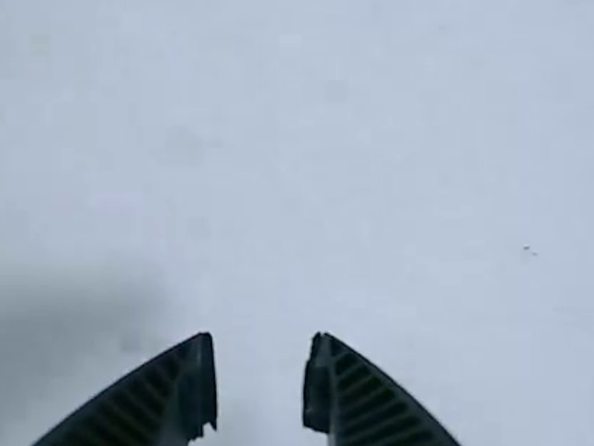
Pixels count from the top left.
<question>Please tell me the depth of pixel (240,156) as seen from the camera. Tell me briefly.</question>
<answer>Roughly 6.7 in from the viewpoint.</answer>
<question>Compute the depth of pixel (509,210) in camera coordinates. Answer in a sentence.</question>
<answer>I'd estimate 7.9 in.</answer>
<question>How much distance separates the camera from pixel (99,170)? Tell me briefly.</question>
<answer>About 6.2 in.</answer>
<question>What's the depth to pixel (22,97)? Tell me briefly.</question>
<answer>Depth: 5.8 in.</answer>
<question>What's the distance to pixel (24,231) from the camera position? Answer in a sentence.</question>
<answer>I'd say 6.0 in.</answer>
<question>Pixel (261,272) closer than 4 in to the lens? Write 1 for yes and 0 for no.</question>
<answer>0</answer>
